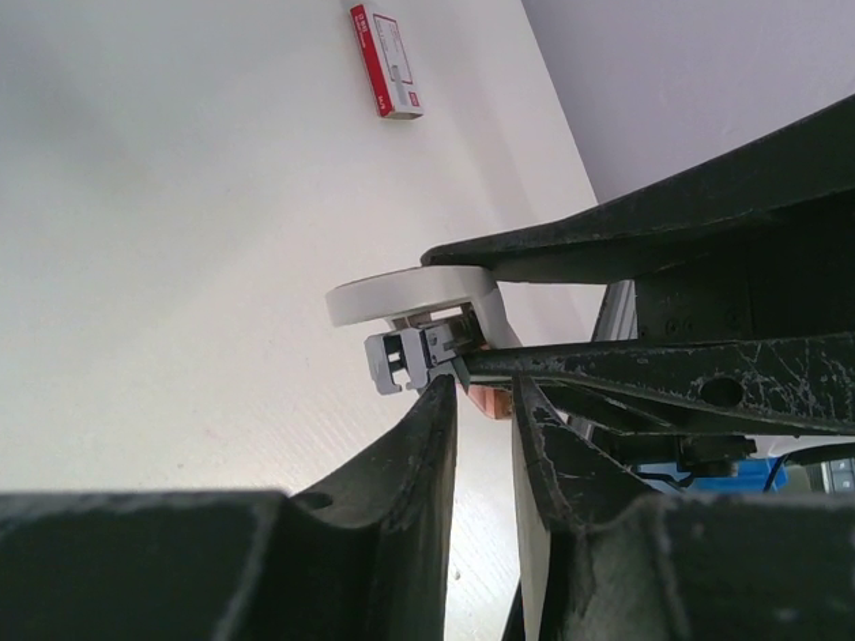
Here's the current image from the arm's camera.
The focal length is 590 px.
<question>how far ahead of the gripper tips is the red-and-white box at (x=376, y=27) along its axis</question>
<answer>Something like 29.3 centimetres.</answer>
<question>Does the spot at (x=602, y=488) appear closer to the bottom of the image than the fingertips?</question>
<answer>Yes.</answer>
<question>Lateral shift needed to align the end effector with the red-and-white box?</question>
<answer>My estimate is 6.8 centimetres to the left.</answer>
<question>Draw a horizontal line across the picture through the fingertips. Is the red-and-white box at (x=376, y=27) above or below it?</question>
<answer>In the picture, the red-and-white box at (x=376, y=27) is above the fingertips.</answer>
